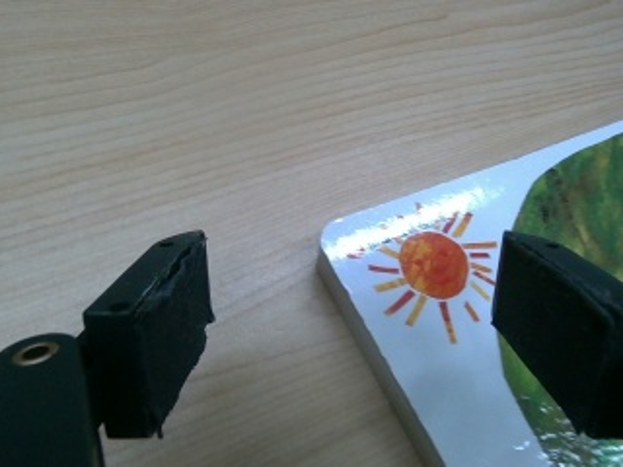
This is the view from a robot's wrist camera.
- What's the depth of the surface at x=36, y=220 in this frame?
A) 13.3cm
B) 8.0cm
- A) 13.3cm
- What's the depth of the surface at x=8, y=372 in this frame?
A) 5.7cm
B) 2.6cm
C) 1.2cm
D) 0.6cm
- A) 5.7cm
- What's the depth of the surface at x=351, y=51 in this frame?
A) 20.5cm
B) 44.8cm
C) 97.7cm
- A) 20.5cm
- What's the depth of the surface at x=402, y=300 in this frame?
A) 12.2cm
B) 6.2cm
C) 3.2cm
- A) 12.2cm
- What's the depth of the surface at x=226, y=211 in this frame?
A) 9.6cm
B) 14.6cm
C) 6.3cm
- B) 14.6cm
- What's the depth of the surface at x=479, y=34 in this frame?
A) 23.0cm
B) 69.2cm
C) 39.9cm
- A) 23.0cm
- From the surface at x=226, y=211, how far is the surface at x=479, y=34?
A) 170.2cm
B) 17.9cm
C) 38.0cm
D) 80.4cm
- B) 17.9cm
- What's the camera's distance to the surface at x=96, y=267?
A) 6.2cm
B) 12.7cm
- B) 12.7cm
